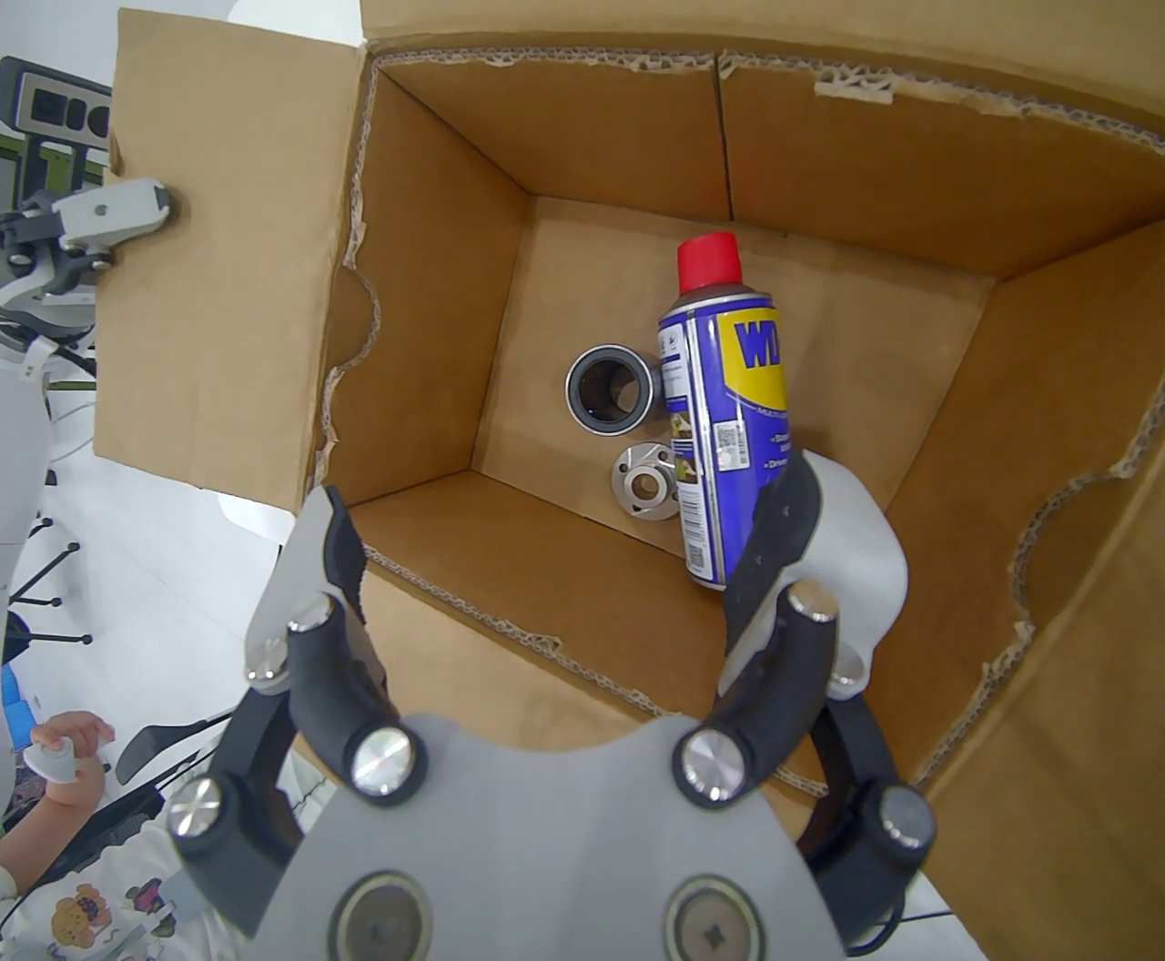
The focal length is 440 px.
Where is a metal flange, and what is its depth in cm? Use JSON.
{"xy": [647, 481], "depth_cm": 30.9}
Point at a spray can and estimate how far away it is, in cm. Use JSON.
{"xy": [727, 401], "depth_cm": 22.5}
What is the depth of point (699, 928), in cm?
4.4
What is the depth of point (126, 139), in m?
0.210
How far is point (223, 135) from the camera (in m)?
0.200
